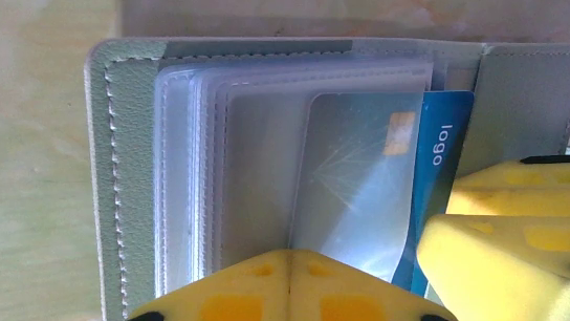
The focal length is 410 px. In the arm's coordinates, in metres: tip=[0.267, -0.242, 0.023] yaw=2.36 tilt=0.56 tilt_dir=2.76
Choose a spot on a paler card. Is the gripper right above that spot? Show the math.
Paler card: pixel (353, 175)
Going straight down, the gripper lands at: (289, 245)
Gap right in the picture: about 0.016 m
Gap up in the picture: about 0.015 m
Picture right, in the arm's axes = (cos(yaw), sin(yaw)) = (cos(2.36), sin(2.36)) = (-0.710, 0.704)
Picture up, in the arm's axes = (-sin(yaw), cos(yaw)) = (-0.704, -0.710)
Move = gap right * picture right + gap up * picture up = 0.016 * (-0.710, 0.704) + 0.015 * (-0.704, -0.710) = (-0.022, 0.001) m
Goal = tip + move = (0.267, -0.242) + (-0.022, 0.001) = (0.245, -0.241) m
Length of the move = sqrt((-0.022)^2 + 0.001^2) = 0.022 m
Lined up (within 0.02 m)? 0.022 >= 0.02, so no
